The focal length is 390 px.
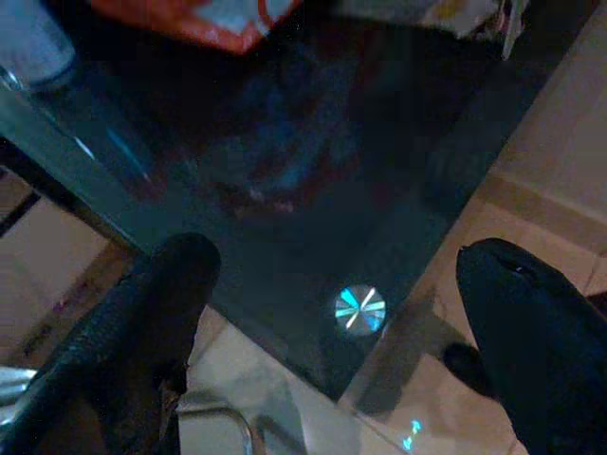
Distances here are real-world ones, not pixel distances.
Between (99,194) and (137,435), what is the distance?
25.5 cm

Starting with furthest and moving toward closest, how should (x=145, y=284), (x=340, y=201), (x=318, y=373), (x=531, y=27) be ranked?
(x=531, y=27)
(x=340, y=201)
(x=318, y=373)
(x=145, y=284)

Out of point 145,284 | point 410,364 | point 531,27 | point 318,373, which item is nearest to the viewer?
point 145,284

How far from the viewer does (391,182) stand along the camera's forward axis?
251mm

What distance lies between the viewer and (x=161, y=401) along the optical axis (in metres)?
0.071

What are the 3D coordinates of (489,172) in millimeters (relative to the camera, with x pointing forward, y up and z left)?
(246, 40, -119)

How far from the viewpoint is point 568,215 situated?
0.766 metres

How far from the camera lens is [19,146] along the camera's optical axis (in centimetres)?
31.3

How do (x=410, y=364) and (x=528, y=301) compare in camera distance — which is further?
(x=410, y=364)

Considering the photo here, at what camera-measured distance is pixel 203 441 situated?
2.394 ft

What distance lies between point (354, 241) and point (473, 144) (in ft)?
0.347

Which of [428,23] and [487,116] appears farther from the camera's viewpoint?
[428,23]

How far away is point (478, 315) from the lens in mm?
89

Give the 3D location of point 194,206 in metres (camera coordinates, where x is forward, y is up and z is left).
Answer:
(0.264, 0.018, 0.076)

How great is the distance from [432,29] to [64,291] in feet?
2.131

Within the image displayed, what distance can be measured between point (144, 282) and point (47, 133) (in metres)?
0.322

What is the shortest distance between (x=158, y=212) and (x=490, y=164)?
8.86 inches

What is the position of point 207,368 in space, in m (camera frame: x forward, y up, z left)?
(0.787, -0.278, 0.202)

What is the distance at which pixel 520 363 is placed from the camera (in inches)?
2.84

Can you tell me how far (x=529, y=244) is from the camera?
80.2cm

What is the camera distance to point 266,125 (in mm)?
286

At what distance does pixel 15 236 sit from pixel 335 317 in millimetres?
642
